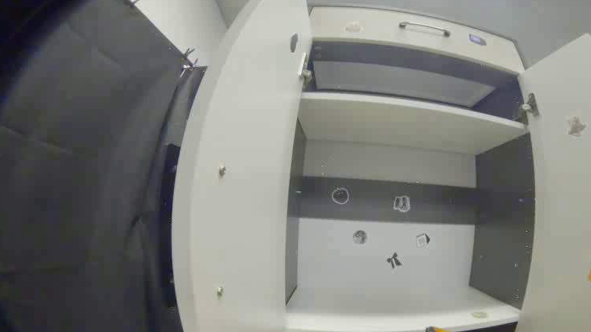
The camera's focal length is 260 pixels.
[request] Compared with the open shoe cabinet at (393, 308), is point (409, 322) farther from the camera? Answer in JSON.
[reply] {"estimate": false}
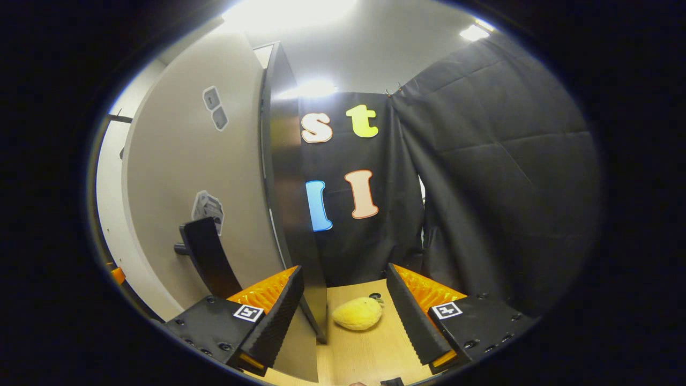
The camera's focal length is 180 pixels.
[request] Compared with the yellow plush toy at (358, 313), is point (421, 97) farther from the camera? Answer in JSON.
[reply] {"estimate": true}
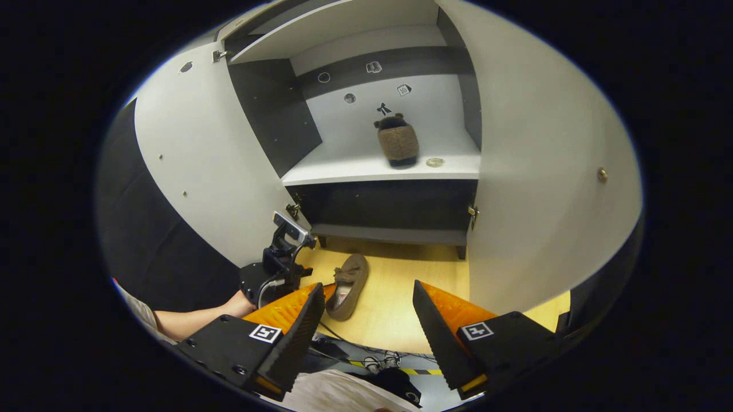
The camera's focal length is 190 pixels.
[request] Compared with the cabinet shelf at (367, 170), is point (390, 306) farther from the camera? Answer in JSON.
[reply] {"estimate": true}
